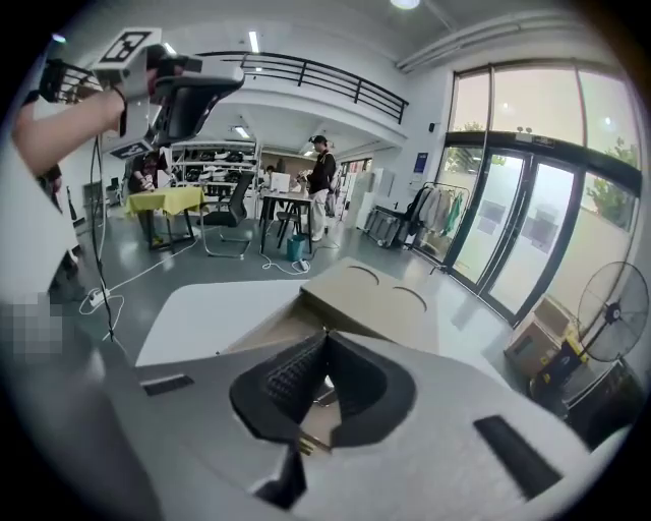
Query: What's the range from the camera to the spot at pixel (332, 170)?
A: 14.1 feet
B: 27.7 feet
C: 54.3 feet
D: 7.2 feet
Result: D
Query: Tell me the distance between the camera and the spot at pixel (361, 226).
A: 9.1 feet
B: 13.7 feet
Result: B
Query: Checking: how far is the spot at pixel (383, 201) from my camera right now?
A: 23.3 feet
B: 43.4 feet
C: 12.5 feet
Result: C
Query: Say whether the spot at pixel (454, 241) sits closer to the lens than the spot at pixel (422, 182) does.
A: Yes
B: No
Result: A
Query: Looking at this photo, what's the depth of the spot at pixel (323, 156)?
A: 7.1 feet
B: 10.1 feet
Result: A
Query: Is the gap between the camera and the spot at pixel (341, 317) smaller than 0.4 feet?
A: No
B: Yes
Result: A
Query: Give me the direct distance from the spot at pixel (323, 156) to the spot at pixel (383, 201).
A: 11.6 feet
B: 7.4 feet
Result: B
